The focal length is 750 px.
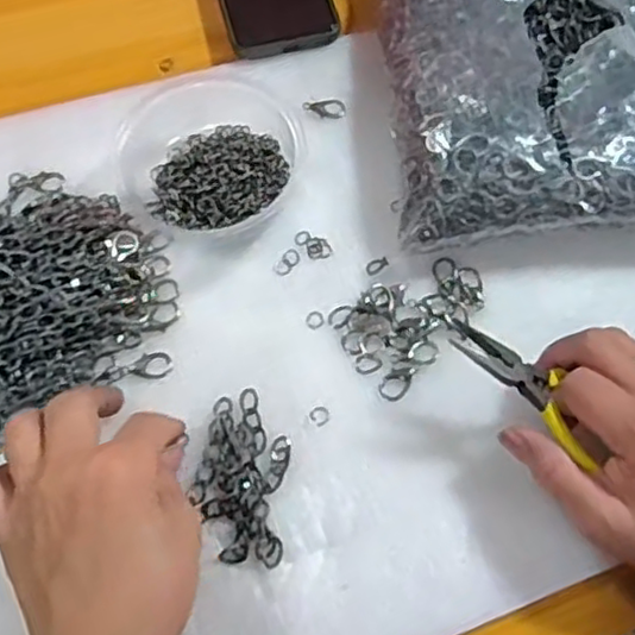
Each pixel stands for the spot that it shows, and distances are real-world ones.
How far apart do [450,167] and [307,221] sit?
3.95 inches

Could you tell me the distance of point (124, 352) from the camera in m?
0.455

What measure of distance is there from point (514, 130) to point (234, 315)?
20.5cm

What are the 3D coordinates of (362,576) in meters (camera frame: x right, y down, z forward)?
(0.026, 0.132, 0.418)

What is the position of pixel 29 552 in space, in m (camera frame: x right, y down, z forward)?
(-0.122, 0.097, 0.355)

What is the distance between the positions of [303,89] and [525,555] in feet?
1.073

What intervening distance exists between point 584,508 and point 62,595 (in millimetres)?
237

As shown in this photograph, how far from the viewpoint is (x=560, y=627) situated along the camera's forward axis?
40.8 centimetres

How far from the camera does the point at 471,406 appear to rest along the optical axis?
43.8 cm

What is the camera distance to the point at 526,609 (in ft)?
1.340

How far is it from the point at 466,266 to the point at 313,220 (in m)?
0.102

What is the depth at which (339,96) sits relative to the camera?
0.517m

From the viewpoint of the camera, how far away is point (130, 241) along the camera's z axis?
47.4cm

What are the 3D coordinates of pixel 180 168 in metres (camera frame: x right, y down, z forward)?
(-0.088, -0.099, 0.490)

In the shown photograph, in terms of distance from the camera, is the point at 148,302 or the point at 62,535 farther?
the point at 148,302

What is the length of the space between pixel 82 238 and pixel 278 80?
17.2 cm

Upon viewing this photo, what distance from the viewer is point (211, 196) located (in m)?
0.479

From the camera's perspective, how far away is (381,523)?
42.6 centimetres

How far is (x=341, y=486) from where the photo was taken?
0.432 m

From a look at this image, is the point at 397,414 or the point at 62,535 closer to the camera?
the point at 62,535
